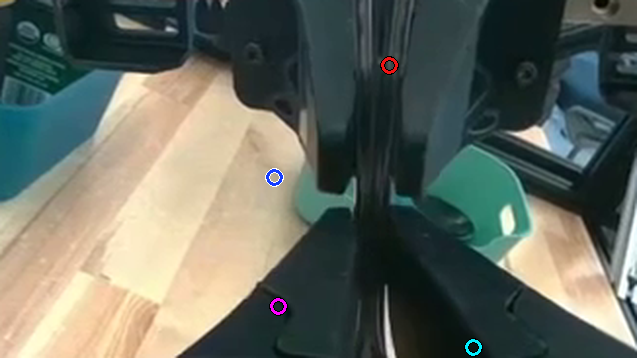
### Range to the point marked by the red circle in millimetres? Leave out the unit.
94

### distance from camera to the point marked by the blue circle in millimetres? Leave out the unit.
450

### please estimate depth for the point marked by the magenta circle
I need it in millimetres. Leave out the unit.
71

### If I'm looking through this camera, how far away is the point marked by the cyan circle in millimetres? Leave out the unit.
65

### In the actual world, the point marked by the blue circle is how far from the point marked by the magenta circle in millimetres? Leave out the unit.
381

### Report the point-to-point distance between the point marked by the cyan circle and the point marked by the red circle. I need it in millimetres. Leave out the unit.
45

